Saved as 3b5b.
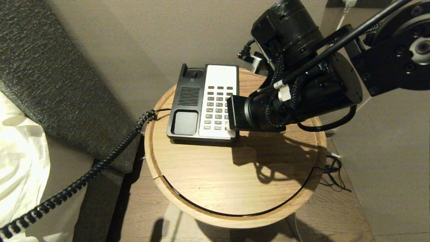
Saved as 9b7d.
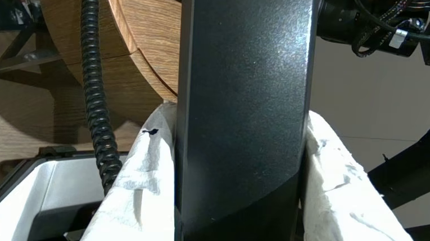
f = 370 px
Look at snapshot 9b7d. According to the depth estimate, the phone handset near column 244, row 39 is 11.0 cm from the camera.
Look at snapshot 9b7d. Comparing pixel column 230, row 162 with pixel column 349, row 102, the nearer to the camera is pixel column 230, row 162.
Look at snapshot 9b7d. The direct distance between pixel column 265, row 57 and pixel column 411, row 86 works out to 97.0 cm.
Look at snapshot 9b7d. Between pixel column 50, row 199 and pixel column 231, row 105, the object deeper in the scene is pixel column 50, row 199.
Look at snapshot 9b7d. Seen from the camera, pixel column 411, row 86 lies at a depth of 94.5 cm.
